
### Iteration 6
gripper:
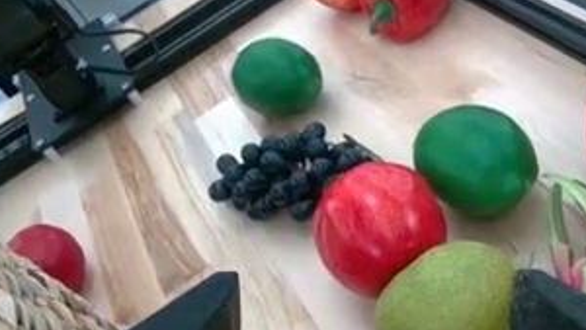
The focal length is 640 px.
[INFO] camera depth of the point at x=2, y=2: 58 cm
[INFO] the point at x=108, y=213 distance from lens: 59 cm
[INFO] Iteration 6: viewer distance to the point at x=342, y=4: 63 cm
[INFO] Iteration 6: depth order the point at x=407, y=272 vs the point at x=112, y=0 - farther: The point at x=112, y=0

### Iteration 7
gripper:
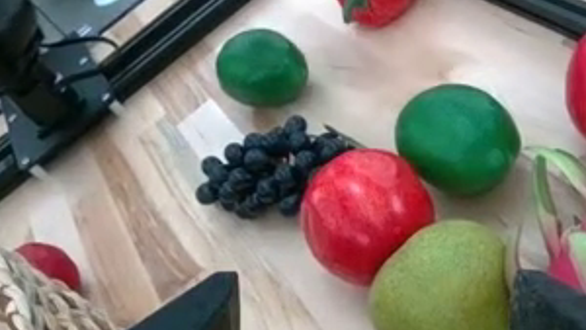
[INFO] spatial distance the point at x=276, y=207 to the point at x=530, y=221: 19 cm
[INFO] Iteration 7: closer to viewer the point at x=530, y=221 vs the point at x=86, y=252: The point at x=530, y=221

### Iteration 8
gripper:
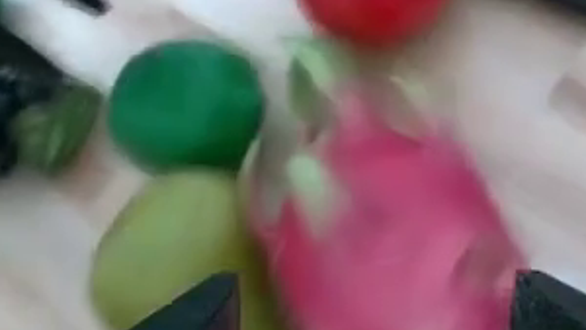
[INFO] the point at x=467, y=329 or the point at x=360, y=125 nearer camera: The point at x=467, y=329
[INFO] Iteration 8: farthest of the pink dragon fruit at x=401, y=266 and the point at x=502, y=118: The point at x=502, y=118

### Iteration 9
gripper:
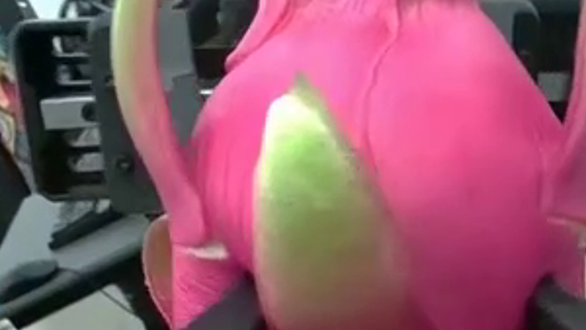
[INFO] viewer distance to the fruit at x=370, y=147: 9 cm
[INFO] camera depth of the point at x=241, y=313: 9 cm
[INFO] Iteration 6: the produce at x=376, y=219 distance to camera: 36 cm

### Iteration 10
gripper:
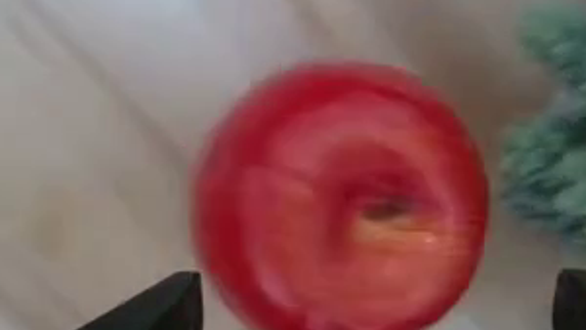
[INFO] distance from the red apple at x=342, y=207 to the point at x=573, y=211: 5 cm

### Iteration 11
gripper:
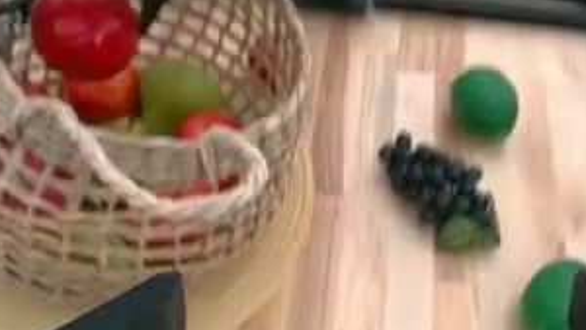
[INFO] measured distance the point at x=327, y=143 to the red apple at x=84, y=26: 29 cm
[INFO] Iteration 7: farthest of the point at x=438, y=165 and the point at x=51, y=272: The point at x=51, y=272
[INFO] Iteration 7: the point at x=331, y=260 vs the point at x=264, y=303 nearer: The point at x=331, y=260
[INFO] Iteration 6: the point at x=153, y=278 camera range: 50 cm
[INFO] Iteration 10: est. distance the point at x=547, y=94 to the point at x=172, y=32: 14 cm
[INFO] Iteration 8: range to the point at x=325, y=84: 28 cm
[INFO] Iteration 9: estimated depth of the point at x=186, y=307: 10 cm
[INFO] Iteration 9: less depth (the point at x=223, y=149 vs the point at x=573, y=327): The point at x=573, y=327
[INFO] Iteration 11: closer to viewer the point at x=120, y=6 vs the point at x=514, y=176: The point at x=120, y=6
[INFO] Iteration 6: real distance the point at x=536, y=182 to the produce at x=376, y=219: 13 cm
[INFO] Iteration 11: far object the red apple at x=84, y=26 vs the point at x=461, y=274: The point at x=461, y=274
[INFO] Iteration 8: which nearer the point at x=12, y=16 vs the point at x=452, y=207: The point at x=452, y=207
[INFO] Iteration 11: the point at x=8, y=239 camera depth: 48 cm
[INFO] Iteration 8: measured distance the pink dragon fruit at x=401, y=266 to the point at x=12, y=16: 37 cm
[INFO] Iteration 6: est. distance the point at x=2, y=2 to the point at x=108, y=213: 21 cm
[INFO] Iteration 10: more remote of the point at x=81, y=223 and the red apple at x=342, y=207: The point at x=81, y=223
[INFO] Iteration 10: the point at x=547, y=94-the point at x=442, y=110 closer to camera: The point at x=442, y=110
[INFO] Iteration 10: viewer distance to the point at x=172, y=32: 20 cm
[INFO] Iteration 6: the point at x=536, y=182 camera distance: 41 cm
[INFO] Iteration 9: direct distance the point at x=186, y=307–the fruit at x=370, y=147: 4 cm
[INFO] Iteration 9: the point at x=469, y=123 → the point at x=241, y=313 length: 4 cm
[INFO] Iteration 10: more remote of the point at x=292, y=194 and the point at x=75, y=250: The point at x=75, y=250
